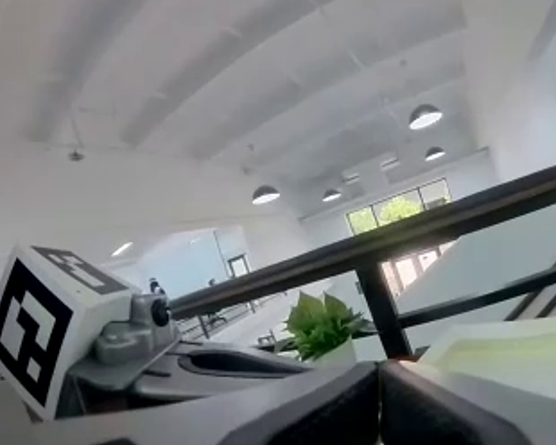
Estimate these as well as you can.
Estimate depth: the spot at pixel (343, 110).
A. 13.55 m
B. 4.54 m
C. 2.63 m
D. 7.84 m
B.
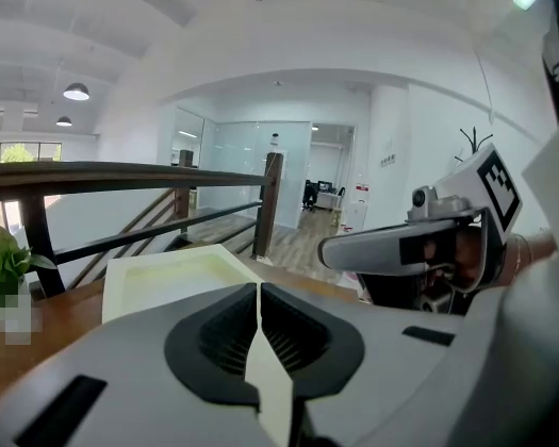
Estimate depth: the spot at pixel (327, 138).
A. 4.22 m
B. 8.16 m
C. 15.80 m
A.
